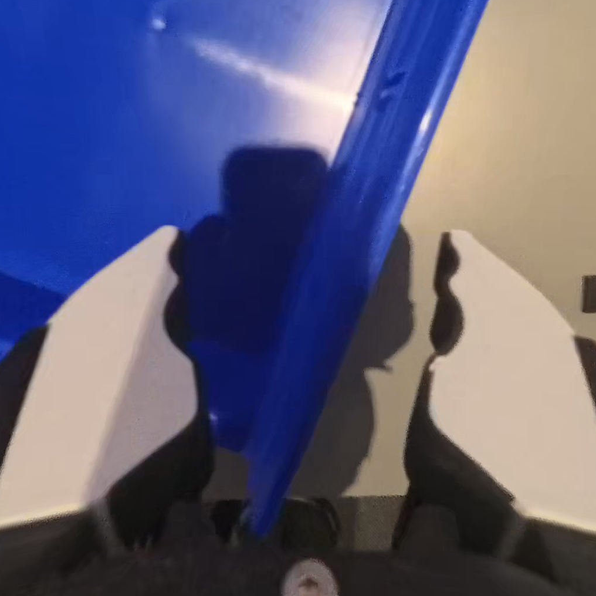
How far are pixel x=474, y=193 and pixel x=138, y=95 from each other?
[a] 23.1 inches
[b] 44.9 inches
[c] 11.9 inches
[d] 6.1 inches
d
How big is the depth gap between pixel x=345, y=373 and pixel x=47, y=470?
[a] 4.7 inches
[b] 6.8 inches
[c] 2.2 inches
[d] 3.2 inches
b
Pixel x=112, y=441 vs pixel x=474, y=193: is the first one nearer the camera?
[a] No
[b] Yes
b
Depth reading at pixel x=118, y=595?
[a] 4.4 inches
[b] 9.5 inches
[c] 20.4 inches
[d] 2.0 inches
d
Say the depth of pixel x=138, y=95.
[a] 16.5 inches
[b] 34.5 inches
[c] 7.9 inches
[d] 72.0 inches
c
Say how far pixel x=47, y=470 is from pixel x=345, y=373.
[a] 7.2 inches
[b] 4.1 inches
a
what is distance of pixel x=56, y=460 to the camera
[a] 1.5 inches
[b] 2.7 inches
b
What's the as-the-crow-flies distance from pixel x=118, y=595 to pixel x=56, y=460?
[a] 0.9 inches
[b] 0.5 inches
a
